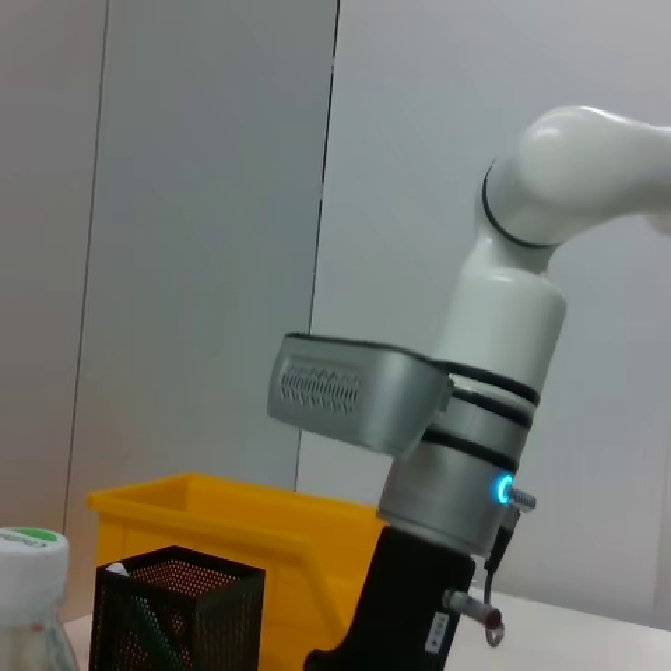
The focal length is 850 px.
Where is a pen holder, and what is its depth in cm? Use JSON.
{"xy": [174, 615], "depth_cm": 45.9}
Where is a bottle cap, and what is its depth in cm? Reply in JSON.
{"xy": [18, 561], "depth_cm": 27.0}
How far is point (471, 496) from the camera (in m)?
0.403
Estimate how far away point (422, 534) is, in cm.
40.5
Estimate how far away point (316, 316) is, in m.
1.031
